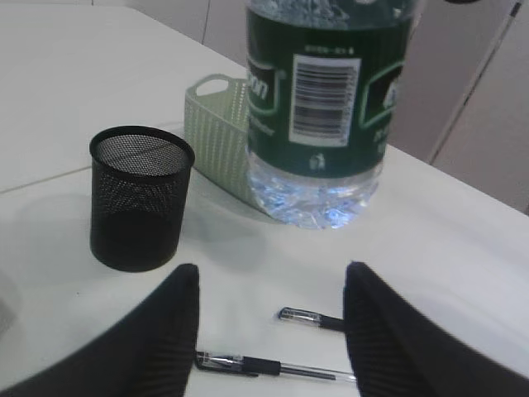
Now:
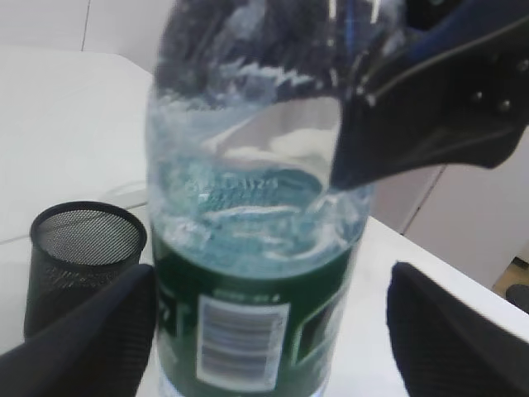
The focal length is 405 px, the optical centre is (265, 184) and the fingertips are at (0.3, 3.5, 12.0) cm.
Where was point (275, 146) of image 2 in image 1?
out of view
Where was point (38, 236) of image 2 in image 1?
[97, 152]
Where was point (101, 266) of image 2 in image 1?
[155, 177]
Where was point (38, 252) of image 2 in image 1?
[97, 164]
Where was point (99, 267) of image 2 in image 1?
[154, 178]
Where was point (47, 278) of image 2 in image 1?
[105, 188]
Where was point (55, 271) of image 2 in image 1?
[113, 180]
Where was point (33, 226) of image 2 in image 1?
[91, 145]
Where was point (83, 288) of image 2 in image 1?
[140, 211]
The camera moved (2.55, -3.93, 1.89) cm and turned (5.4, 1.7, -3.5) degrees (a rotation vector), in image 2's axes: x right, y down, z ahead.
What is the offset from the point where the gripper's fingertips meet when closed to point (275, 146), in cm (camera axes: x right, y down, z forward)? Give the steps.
Same point in image 1: out of view, so can't triangulate
Depth ≈ 10.0 cm
Right of the camera = (x - centre x) × depth / focal length = (275 - 265) × 10.0 / 405 = 0.2 cm
Down from the camera = (y - centre y) × depth / focal length = (146 - 184) × 10.0 / 405 = -0.9 cm
Offset = (right, down, depth) - fingertips = (0.2, -0.9, 10.0) - (0.3, 3.5, 12.0) = (-0.1, -4.4, -2.0) cm
If I closed now, would that point be between the fingertips? no
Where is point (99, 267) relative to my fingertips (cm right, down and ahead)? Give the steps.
Same point in image 1: (154, 178)
Lens distortion: small
With the camera's turn undone = (154, 178) rotated by (-5.4, -1.7, 3.5) degrees = (140, 209)
Parallax in y = 209 - 267 = -58 px
Pixels from centre = 209 - 184 = 25 px
Depth = (focal length × move down - pixels from centre × move ahead) / parallax = (405 × (-3.93) - 25 × 1.89) / (-58) = (-1591.65 - 47.25) / (-58) = -1638.9 / (-58) = 28.3 cm
Right of the camera = (x - centre x) × depth / focal length = (99 - 265) × 28.3 / 405 = -11.6 cm
Down from the camera = (y - centre y) × depth / focal length = (267 - 184) × 28.3 / 405 = 5.8 cm
Offset = (right, down, depth) - fingertips = (-11.6, 5.8, 28.3) - (0.3, 3.5, 12.0) = (-11.9, 2.3, 16.3) cm
If I closed now, would that point be between the fingertips? no
